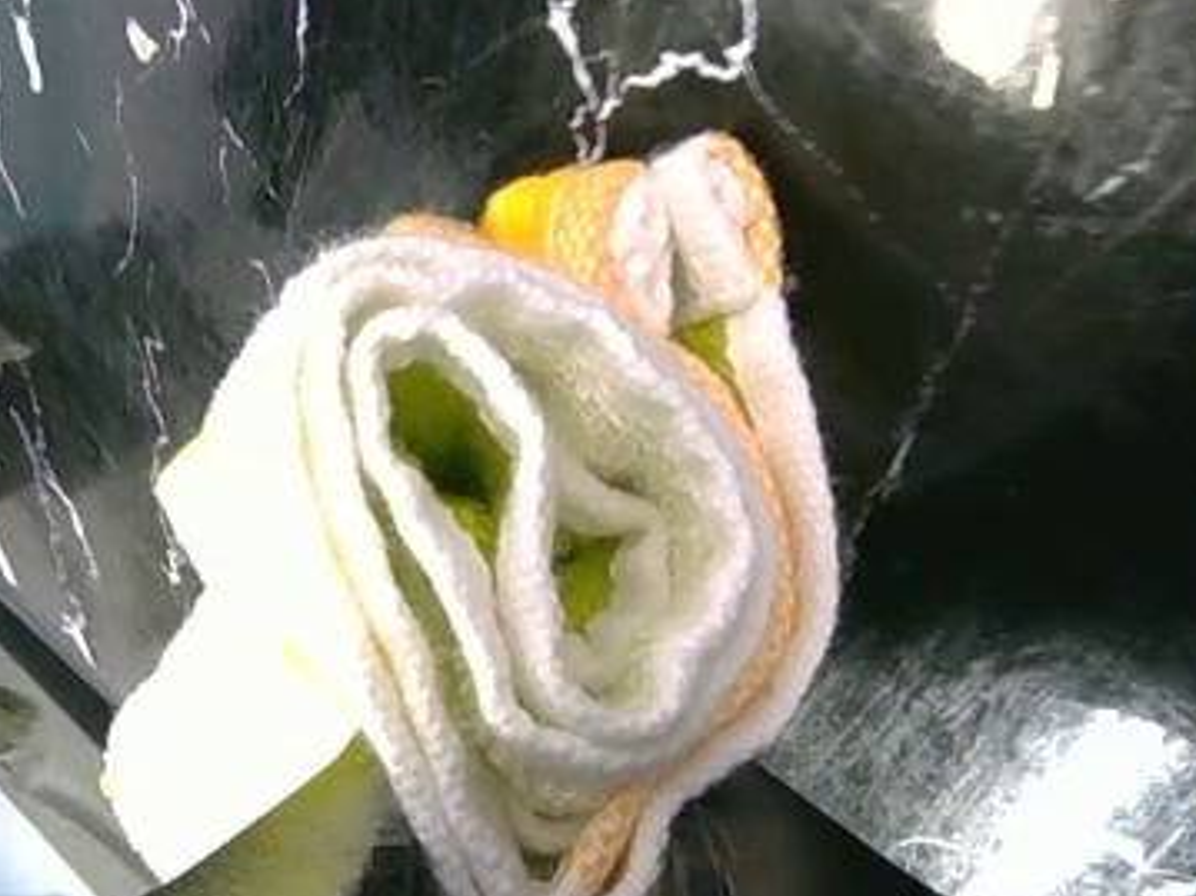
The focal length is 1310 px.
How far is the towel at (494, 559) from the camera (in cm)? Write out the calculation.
Physical size: about 5.6 cm
Edges: (416, 833), (609, 164)
Apparent size = sqrt((609 - 416)^2 + (833 - 164)^2) = 696 px
Distance from the camera = focal length * physical size / apparent size = 1310 * 5.6 / 696 = 10.5 cm
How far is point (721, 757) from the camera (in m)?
0.102
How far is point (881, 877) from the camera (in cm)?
8.4
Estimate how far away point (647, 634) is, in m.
0.097
